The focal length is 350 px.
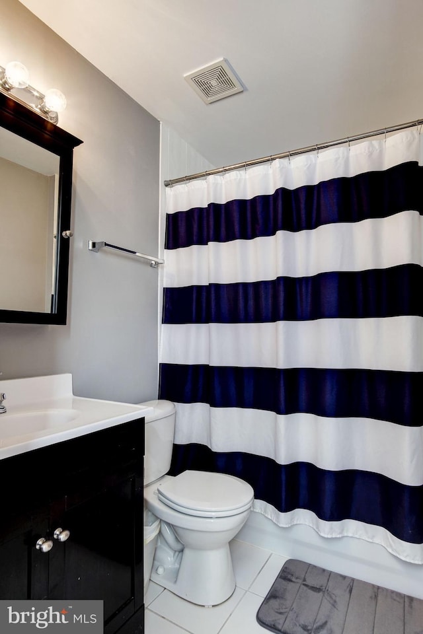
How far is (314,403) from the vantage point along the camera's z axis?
166 centimetres

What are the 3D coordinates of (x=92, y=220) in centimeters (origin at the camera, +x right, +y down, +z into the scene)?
(-55, -44, 162)

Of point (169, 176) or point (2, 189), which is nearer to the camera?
point (2, 189)

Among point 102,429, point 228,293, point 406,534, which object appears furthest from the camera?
point 228,293

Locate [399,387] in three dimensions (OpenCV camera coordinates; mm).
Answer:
(789, 298, 1475)

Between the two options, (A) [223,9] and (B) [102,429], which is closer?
(B) [102,429]

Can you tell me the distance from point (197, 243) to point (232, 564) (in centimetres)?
167

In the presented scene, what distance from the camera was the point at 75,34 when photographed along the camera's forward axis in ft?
4.87

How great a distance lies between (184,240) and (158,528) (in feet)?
4.86

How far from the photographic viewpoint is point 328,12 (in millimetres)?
1372

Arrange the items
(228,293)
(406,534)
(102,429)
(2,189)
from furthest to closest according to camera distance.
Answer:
(228,293), (406,534), (2,189), (102,429)

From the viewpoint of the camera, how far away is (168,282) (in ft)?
6.80

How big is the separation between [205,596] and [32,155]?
73.9 inches

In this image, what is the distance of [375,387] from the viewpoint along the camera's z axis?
1540mm

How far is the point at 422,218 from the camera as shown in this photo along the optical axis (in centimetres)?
150

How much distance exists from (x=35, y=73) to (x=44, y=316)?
97 centimetres

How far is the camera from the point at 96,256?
163cm

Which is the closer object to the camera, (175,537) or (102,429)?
(102,429)

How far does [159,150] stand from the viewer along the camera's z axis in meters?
2.06

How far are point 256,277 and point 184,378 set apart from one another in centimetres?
69

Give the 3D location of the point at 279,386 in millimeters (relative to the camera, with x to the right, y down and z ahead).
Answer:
(326, 333, 1692)

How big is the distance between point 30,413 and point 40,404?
12 cm

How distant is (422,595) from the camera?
1.50 meters
